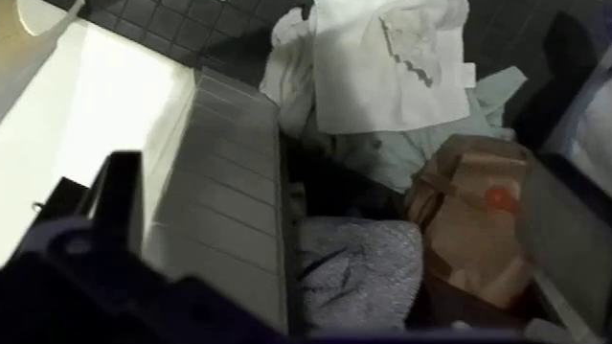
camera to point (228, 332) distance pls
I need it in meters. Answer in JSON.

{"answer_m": 0.089}

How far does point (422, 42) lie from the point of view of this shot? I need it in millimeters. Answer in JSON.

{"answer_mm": 1148}

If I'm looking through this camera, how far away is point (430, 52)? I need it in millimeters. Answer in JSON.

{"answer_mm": 1160}

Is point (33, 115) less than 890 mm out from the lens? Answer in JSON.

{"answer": false}

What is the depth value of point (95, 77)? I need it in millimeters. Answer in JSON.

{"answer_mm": 1165}

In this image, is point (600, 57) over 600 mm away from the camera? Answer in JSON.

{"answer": true}

